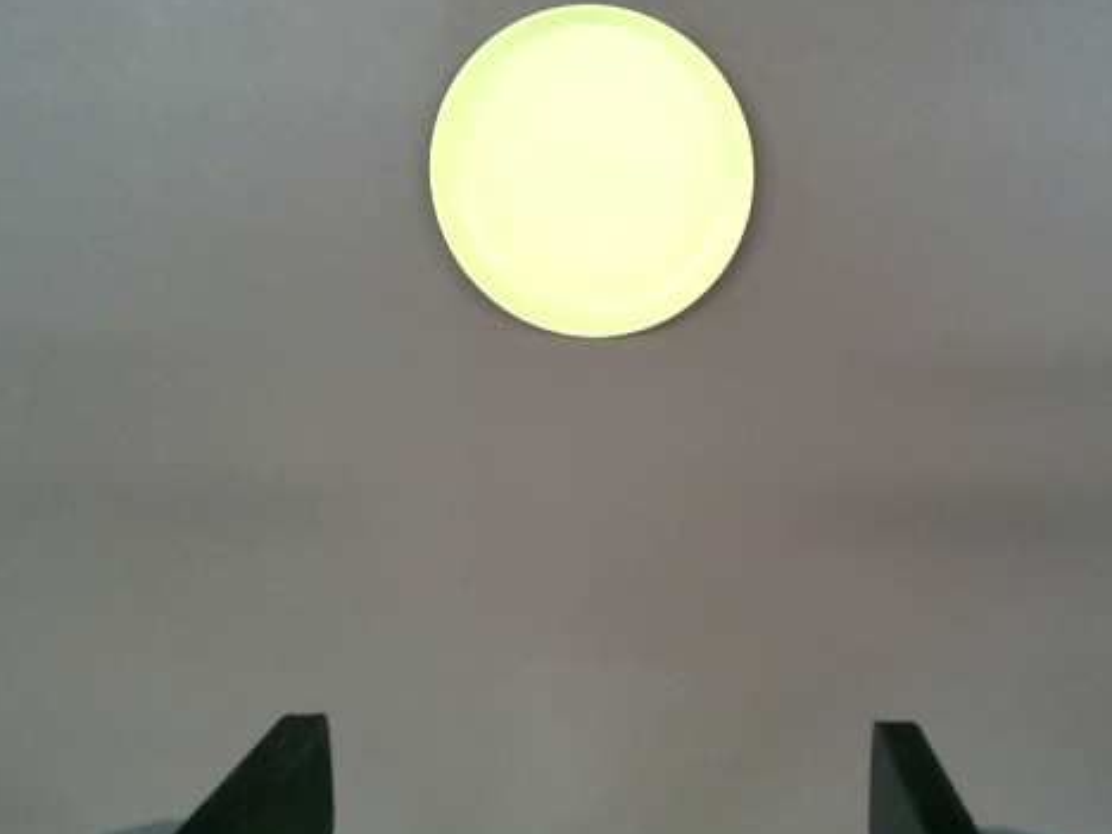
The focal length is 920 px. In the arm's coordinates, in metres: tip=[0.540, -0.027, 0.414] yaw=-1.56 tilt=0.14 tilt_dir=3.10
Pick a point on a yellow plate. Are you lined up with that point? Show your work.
Yellow plate: pixel (595, 158)
Going straight down, the gripper lands at: (651, 337)
Error right in the picture ~ -0.031 m
Error up in the picture ~ 0.108 m
Picture right, in the arm's axes = (cos(yaw), sin(yaw)) = (cos(-1.56), sin(-1.56)) = (0.011, -1.000)
Picture up, in the arm's axes = (-sin(yaw), cos(yaw)) = (1.000, 0.011)
Move = error right * picture right + error up * picture up = -0.031 * (0.011, -1.000) + 0.108 * (1.000, 0.011) = (0.108, 0.032) m
New position = tip + move = (0.540, -0.027) + (0.108, 0.032) = (0.648, 0.005) m
Distance to move = sqrt(0.108**2 + 0.032**2) = 0.113 m
Lined up (within 0.02 m)? 0.113 >= 0.02, so no
